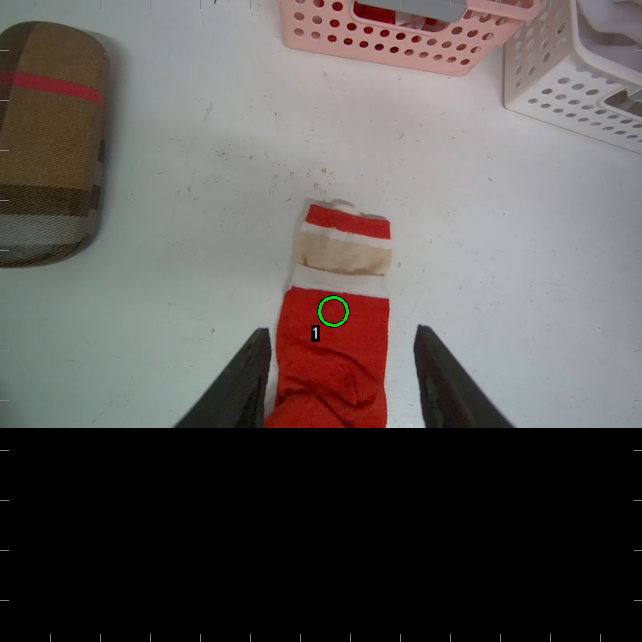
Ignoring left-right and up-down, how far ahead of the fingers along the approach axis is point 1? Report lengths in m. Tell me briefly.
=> About 0.073m along the axis.
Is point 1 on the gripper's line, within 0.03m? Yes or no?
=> No.
